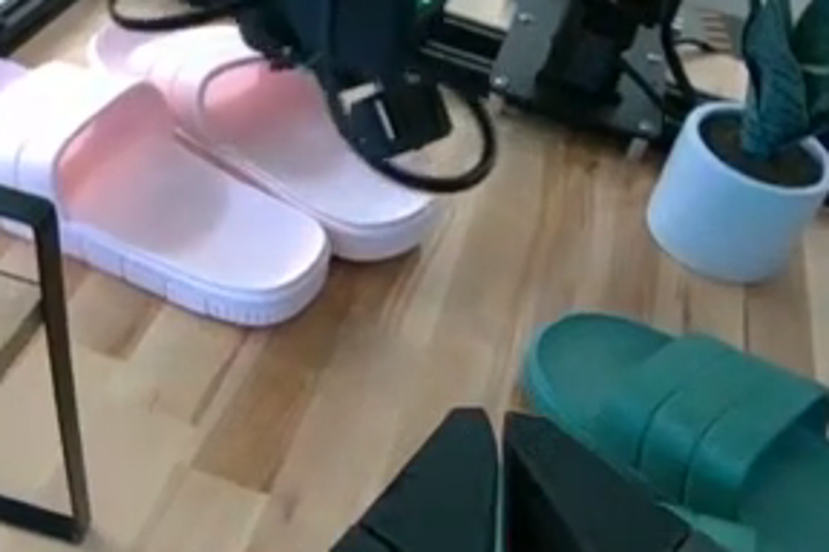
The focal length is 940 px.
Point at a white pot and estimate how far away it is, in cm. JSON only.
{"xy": [729, 219], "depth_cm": 56.7}
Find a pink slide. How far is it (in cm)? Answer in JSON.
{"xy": [59, 130], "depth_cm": 47.8}
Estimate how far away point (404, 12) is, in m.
0.400
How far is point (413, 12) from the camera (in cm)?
39.6
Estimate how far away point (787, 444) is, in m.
0.436
